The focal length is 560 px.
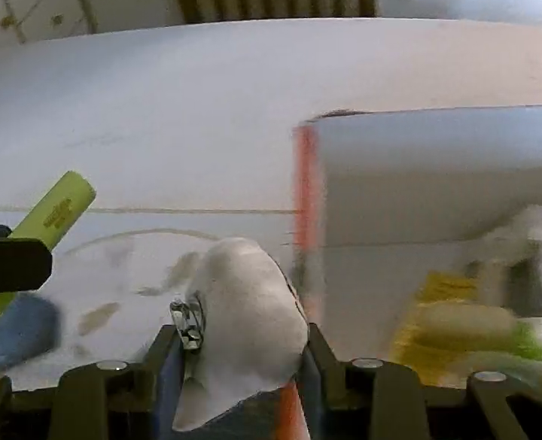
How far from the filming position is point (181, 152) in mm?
489

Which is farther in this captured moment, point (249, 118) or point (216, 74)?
point (216, 74)

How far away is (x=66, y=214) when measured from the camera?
218 mm

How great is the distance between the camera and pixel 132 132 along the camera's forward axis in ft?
1.702

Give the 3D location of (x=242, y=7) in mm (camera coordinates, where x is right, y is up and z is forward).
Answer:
(-61, 481, 1215)

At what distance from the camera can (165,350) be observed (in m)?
0.121

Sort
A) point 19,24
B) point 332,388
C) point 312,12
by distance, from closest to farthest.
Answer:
point 332,388 < point 19,24 < point 312,12

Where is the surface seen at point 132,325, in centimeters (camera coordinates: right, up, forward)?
(-9.4, -7.2, 37.2)

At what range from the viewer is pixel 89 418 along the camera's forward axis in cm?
7.7

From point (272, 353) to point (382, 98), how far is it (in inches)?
16.02

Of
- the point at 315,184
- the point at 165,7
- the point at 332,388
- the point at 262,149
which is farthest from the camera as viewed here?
the point at 165,7

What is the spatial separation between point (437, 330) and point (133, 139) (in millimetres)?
340

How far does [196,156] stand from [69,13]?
3.319 ft

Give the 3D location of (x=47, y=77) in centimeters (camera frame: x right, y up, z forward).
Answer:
(-26.8, 17.1, 62.6)

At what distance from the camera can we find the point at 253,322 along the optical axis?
13.0 centimetres

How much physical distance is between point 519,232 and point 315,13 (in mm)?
1001

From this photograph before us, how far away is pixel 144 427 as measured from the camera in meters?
0.092

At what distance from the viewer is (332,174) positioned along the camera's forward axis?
0.343 metres

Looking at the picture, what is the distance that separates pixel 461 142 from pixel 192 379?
24.2 cm

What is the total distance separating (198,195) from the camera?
44.9 centimetres

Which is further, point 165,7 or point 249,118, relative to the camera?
point 165,7

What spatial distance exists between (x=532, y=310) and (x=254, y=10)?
108.6 cm

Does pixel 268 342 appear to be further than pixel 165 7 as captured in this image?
No
